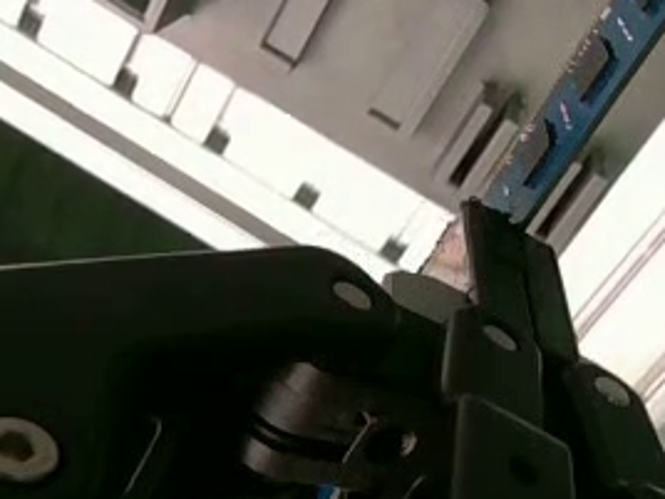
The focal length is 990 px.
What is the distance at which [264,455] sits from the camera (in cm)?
10.7

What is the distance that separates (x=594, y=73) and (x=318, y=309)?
0.282ft

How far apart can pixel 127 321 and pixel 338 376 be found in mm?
24

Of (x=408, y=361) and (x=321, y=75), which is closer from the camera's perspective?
(x=408, y=361)

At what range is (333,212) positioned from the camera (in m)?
0.39

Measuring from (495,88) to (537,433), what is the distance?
264mm

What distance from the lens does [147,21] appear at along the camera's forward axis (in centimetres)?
32.6

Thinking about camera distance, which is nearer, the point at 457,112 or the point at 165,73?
the point at 457,112

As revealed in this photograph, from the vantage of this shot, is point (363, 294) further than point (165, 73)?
No

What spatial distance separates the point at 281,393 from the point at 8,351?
0.107 ft

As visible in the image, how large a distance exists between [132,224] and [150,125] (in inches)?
38.59

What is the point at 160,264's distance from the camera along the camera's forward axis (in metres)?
0.10

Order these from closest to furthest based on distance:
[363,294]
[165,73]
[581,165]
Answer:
[363,294]
[581,165]
[165,73]

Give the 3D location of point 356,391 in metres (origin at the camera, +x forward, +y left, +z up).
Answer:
(0.106, -0.003, -0.015)

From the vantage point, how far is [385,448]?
0.354 ft

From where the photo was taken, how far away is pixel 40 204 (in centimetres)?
136.5

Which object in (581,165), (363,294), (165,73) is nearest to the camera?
(363,294)

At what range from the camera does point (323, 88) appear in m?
0.36

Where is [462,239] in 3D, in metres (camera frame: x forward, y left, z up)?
(0.153, -0.021, 0.001)

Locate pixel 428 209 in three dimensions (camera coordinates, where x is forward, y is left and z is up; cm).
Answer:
(38.0, -3.7, 1.5)

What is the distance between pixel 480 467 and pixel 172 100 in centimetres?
31.4

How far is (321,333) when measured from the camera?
0.10 meters

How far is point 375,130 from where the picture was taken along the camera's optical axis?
0.36m
